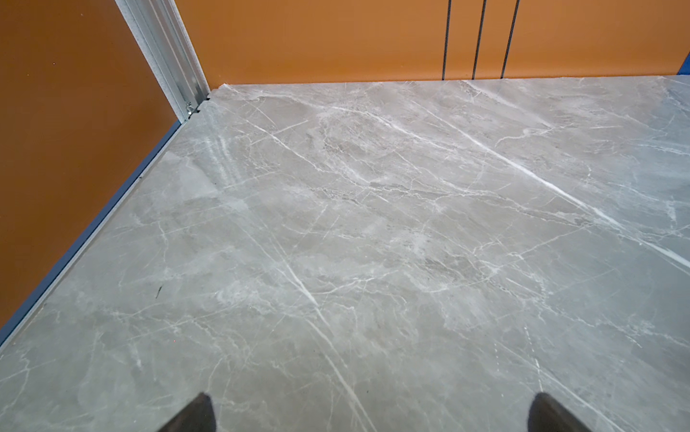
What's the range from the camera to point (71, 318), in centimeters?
23
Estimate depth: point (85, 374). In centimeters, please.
20
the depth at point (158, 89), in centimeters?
42
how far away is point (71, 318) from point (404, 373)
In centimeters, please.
22
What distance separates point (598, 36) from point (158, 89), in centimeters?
52
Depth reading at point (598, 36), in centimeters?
35
